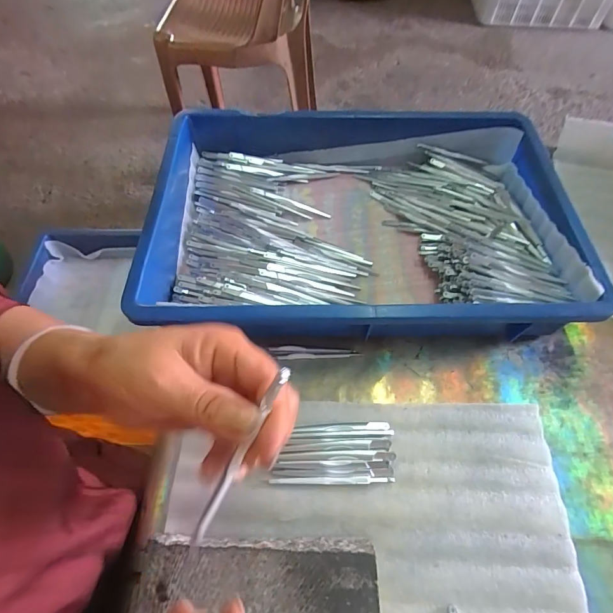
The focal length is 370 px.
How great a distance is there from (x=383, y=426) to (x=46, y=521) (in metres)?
0.248

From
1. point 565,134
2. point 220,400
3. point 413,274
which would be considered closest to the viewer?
point 220,400

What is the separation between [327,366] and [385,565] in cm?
16.9

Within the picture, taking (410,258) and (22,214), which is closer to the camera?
(410,258)

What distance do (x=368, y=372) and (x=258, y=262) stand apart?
0.537ft

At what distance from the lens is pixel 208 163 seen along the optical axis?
1.595 feet

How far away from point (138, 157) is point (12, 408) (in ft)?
4.446

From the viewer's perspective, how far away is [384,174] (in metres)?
0.493

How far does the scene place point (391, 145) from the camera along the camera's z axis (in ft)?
1.564

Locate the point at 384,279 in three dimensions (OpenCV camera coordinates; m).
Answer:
(0.087, -0.030, 0.414)

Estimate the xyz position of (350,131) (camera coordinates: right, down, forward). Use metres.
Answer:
(0.056, -0.218, 0.464)

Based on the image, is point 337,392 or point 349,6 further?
point 349,6

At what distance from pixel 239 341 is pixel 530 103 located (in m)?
1.891

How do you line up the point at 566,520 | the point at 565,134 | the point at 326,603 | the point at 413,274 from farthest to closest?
the point at 565,134
the point at 413,274
the point at 566,520
the point at 326,603

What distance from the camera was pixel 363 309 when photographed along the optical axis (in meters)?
0.314

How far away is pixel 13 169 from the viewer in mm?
1390

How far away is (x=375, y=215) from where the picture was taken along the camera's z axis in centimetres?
46.2

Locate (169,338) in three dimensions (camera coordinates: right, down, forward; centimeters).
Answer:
(-7.5, 1.8, 20.8)

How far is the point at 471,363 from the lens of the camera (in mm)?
369

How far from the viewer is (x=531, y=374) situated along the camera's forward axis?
36.3 centimetres

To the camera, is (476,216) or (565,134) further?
(565,134)

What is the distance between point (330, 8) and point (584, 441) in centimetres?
219.1

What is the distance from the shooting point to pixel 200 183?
468mm
